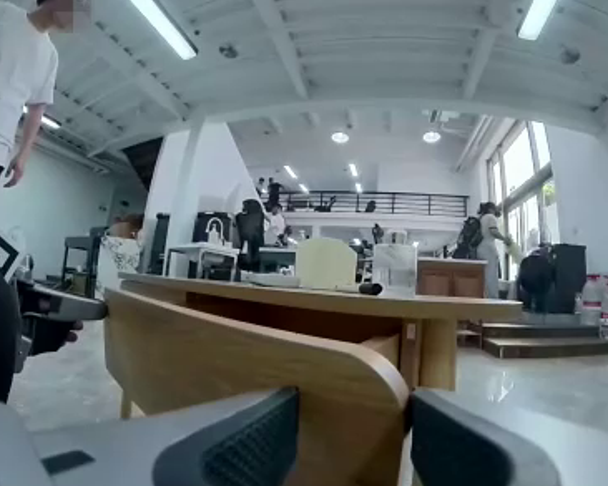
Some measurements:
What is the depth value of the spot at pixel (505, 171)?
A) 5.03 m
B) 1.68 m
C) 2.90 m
A
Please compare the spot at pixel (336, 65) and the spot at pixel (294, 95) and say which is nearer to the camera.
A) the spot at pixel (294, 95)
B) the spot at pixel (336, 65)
B
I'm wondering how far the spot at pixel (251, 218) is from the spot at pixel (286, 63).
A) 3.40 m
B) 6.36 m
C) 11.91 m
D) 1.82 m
D
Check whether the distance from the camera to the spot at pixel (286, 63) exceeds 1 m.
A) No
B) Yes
B
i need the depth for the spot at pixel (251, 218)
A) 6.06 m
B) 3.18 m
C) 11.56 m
B
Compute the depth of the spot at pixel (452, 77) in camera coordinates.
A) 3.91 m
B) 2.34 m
B
